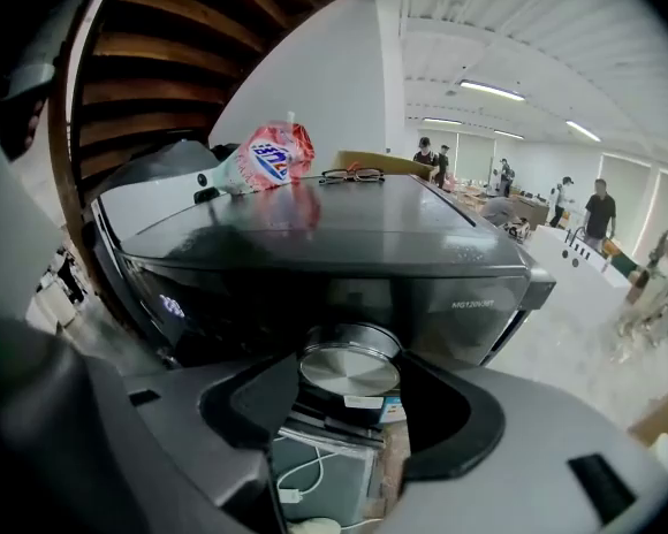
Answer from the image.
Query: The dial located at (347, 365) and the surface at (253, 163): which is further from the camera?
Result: The surface at (253, 163).
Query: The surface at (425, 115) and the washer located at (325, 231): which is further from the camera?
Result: The surface at (425, 115).
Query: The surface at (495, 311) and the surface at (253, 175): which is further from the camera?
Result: The surface at (253, 175).
